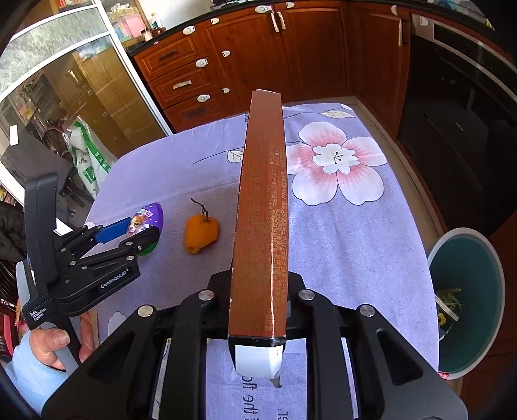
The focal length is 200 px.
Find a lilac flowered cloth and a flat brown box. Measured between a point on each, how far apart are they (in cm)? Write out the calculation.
Lilac flowered cloth: pixel (339, 226), depth ≈ 19.7 cm
Flat brown box: pixel (263, 220), depth ≈ 8.6 cm
Offset in the image plane ≈ 8.7 cm
Depth offset = 19.7 − 8.6 = 11.1 cm
Total distance = √(offset in the image plane² + depth offset²) = √(8.7² + 11.1²) = 14.1 cm
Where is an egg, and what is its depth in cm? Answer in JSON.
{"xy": [149, 223], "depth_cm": 19.9}
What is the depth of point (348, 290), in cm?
15.9
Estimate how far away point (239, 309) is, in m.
0.07
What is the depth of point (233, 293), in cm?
6.9
